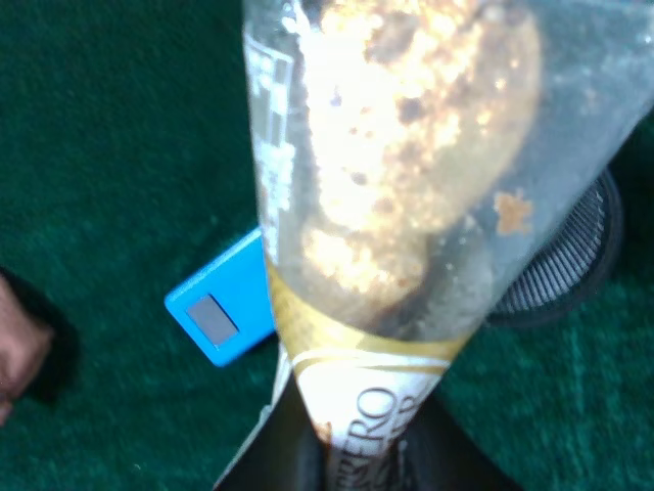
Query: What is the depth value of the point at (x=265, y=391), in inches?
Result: About 16 in from the camera.
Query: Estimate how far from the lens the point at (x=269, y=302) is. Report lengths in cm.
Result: Depth: 35 cm.
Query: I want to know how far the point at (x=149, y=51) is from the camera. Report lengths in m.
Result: About 0.36 m.
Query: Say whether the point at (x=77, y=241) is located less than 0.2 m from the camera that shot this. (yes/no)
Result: no
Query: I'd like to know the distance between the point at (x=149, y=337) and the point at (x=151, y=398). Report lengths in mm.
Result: Close to 43 mm.
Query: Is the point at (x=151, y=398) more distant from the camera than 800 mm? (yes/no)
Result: no
